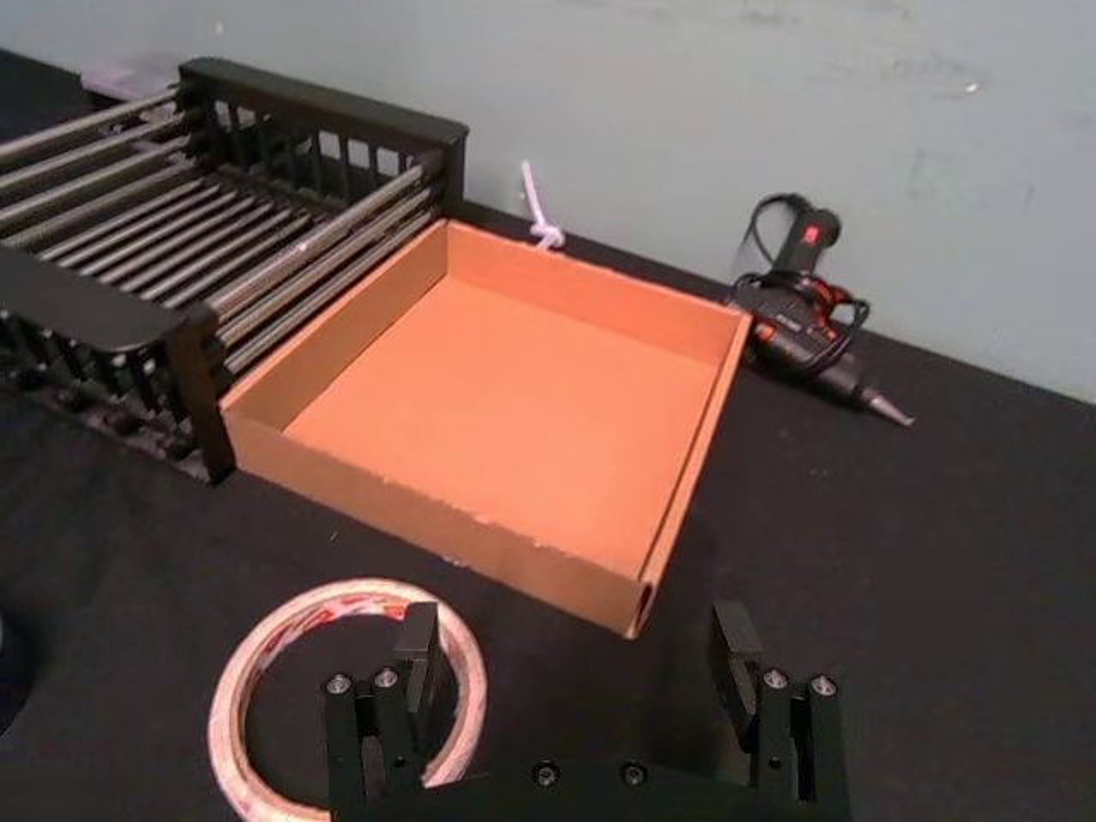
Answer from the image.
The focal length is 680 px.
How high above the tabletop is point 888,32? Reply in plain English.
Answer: Its height is 6.6 inches.
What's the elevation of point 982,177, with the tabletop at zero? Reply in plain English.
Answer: It's 4.2 inches up.
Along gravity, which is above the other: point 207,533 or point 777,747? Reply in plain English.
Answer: Point 777,747 is higher.
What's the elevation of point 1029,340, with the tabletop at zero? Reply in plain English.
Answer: Its height is 0.7 inches.
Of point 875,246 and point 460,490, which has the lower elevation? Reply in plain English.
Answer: Point 460,490 is lower.
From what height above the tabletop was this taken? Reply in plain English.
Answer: It's 9.6 inches up.
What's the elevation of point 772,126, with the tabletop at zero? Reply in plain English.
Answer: It's 4.1 inches up.
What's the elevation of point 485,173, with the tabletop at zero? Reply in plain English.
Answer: It's 0.8 inches up.
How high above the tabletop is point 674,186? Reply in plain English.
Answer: It's 2.0 inches up.
